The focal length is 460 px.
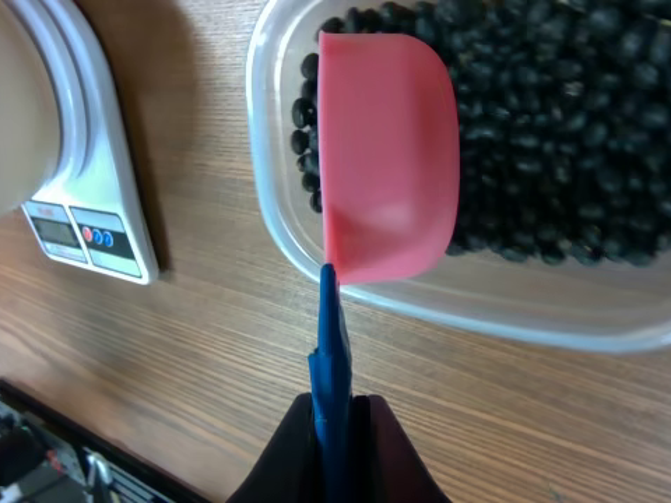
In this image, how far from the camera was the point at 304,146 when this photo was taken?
0.17 metres

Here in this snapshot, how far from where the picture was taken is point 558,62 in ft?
0.47

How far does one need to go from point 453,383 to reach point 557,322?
0.416 feet

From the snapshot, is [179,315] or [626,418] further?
[179,315]

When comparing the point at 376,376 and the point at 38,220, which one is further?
the point at 38,220

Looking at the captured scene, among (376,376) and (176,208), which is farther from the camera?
(176,208)

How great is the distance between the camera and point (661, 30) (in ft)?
0.41

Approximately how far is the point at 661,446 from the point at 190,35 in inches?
12.88

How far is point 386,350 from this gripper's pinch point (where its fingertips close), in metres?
0.18

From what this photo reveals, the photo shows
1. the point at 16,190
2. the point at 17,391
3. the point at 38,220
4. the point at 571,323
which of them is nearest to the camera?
the point at 571,323

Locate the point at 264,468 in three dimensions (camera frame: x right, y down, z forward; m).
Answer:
(-0.010, 0.031, 0.064)

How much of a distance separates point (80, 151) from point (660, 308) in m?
0.33

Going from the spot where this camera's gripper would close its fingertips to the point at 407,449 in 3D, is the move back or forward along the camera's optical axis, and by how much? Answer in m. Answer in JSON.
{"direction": "back", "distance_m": 0.025}

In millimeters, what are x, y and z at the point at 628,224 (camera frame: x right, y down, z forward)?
(99, -9, 150)

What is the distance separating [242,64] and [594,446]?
275 millimetres

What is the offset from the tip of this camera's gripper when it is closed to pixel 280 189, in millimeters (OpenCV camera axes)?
(-23, -59, 86)

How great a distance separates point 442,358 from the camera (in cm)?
25.4

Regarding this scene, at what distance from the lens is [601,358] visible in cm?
20.8

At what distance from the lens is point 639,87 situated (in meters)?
0.14

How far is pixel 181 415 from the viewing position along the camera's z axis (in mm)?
436

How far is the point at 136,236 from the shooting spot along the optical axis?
33.4cm

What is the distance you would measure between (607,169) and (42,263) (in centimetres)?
51.3

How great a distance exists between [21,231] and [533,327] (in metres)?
0.51

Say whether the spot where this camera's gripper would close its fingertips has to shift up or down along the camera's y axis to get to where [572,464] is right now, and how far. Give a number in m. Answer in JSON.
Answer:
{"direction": "down", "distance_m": 0.078}

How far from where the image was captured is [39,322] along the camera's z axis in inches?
20.97

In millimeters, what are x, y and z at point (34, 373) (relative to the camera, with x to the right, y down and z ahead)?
(-401, 163, 606)

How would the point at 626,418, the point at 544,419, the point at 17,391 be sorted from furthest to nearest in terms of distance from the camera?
the point at 17,391, the point at 544,419, the point at 626,418
